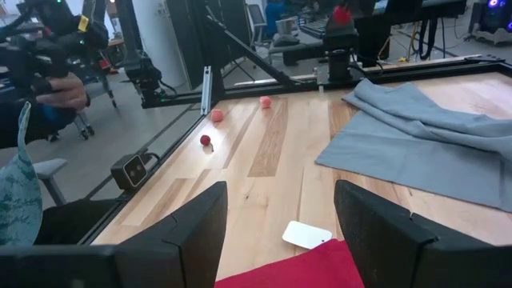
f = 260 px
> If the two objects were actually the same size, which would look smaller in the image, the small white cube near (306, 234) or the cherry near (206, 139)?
The cherry
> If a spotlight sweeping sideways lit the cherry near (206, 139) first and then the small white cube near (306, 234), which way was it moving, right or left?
Right
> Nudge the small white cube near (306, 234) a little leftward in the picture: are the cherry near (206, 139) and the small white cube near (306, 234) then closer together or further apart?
Closer together
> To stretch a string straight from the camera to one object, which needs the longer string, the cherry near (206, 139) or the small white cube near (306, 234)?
The cherry
